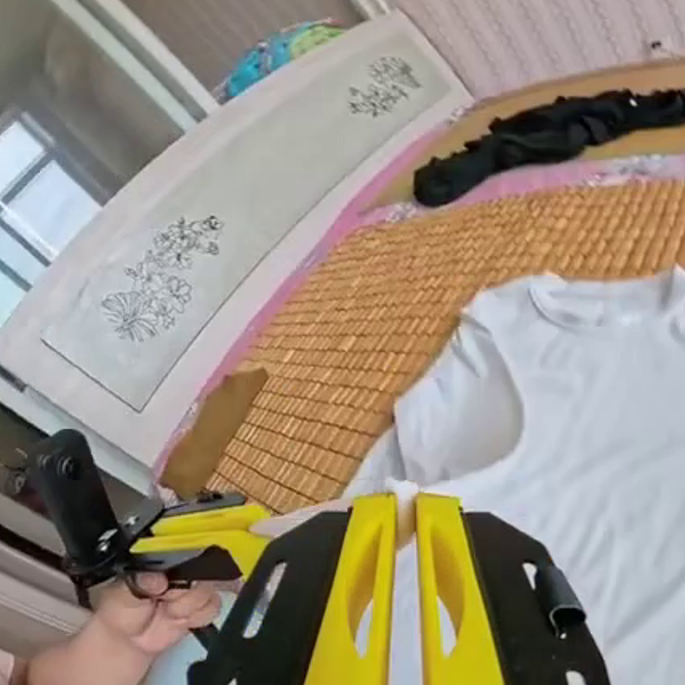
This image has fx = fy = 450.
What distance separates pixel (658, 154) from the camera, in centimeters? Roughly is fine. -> 84 cm.
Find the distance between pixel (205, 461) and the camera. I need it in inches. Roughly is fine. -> 39 in.
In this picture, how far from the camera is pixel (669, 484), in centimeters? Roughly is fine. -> 35 cm.
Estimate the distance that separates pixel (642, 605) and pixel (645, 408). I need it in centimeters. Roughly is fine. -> 23 cm.
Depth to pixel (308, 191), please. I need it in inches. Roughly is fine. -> 65 in.
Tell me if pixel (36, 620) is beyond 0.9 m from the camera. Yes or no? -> Yes.
